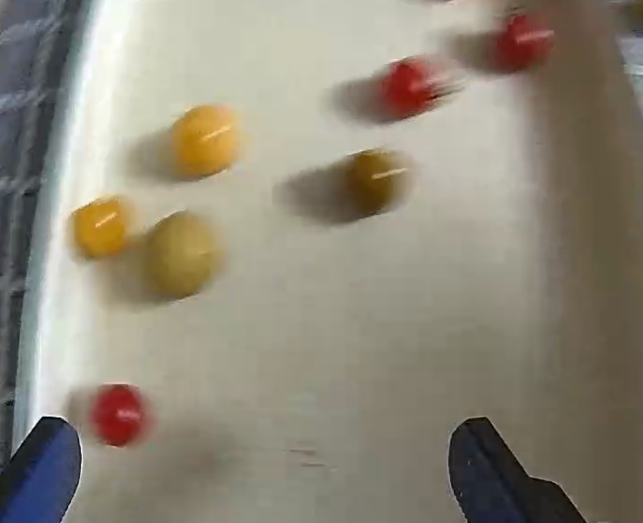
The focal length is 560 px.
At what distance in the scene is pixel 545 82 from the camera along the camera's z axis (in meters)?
0.21

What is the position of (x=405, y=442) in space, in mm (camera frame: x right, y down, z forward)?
(28, 59, 177)

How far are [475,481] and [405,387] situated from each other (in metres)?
0.09

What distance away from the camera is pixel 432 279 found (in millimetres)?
191

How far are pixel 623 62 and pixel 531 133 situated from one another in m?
0.05

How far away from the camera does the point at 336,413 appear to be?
0.18 m

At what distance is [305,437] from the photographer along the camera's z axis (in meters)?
0.18

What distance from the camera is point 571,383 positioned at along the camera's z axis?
0.593 ft

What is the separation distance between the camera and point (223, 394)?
0.595ft

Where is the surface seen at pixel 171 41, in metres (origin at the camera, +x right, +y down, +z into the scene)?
(-0.063, -0.096, 0.223)

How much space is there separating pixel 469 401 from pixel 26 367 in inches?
5.81

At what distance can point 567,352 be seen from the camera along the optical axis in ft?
0.60

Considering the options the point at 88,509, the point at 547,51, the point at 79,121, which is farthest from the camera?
the point at 547,51

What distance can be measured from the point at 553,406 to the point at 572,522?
0.377 feet

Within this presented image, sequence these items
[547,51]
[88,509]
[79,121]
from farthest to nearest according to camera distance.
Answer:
[547,51]
[79,121]
[88,509]

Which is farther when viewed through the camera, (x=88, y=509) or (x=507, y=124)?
(x=507, y=124)

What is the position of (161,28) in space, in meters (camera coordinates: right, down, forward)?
(-0.069, -0.103, 0.226)

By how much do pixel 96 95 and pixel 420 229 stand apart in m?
0.13

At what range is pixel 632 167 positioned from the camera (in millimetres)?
191

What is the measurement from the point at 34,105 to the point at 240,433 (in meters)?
0.17

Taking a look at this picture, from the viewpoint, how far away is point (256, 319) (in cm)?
18.8

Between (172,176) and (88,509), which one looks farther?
(172,176)

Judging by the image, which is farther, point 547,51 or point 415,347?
point 547,51
